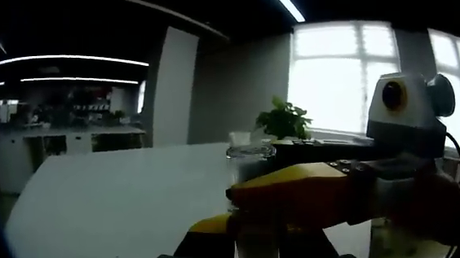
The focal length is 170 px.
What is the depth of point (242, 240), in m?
0.09
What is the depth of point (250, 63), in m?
2.89
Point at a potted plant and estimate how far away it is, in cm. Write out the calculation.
Location: (286, 121)
Edge pixels: (263, 111), (305, 130)
Apparent size = sqrt((305 - 263)^2 + (130 - 111)^2) = 46 px
True size ≈ 28.9 cm
Depth = focal length * true size / apparent size = 170 * 28.9 / 46 = 106.8 cm
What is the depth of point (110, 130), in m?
1.88
